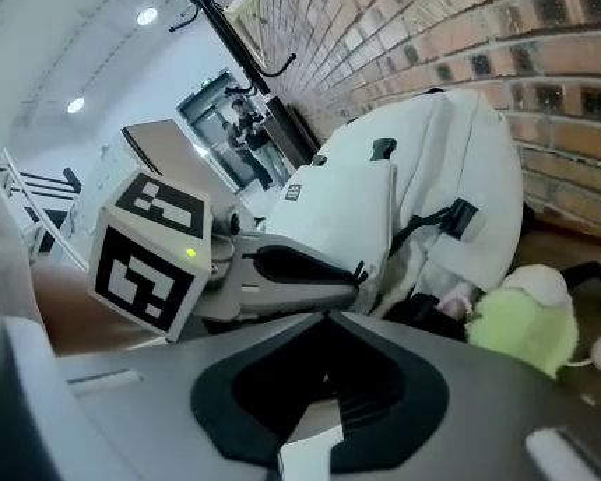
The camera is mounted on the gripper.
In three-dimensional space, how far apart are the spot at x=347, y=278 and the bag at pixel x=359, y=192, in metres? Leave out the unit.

0.091

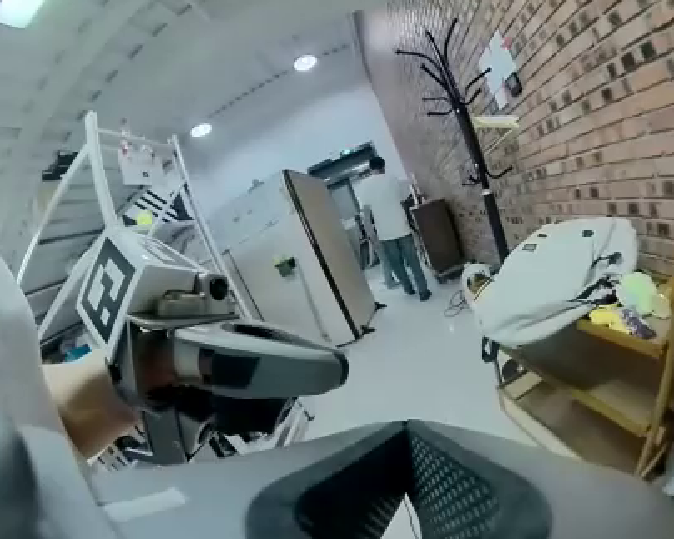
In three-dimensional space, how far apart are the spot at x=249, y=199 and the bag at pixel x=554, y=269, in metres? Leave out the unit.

2.559

